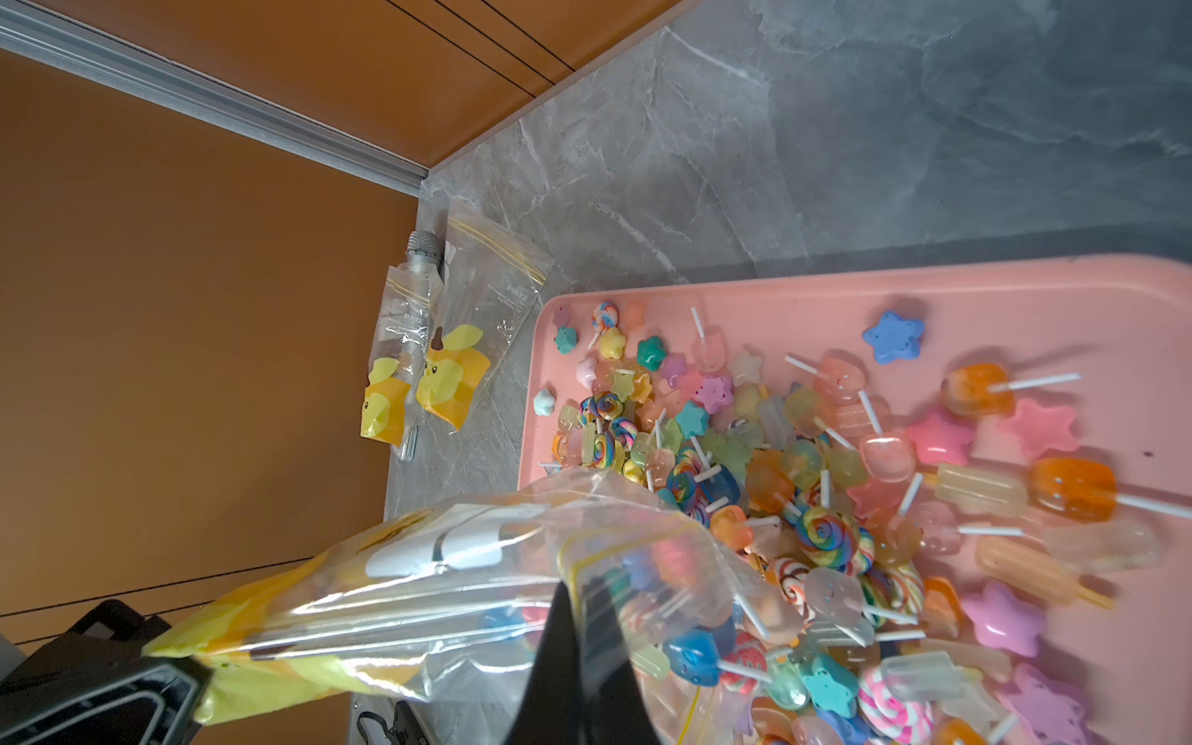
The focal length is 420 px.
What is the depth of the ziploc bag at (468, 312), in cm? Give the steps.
Physical size ≈ 19.8 cm
Opposite edges: (427, 409), (505, 228)
Size in pixels = sqrt((505 - 427)^2 + (409 - 228)^2) = 197 px
Distance from the camera = focal length * physical size / size in pixels = 420 * 19.8 / 197 = 42.2 cm
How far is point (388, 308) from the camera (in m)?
0.493
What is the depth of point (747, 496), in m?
0.229
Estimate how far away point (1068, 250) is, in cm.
16.7
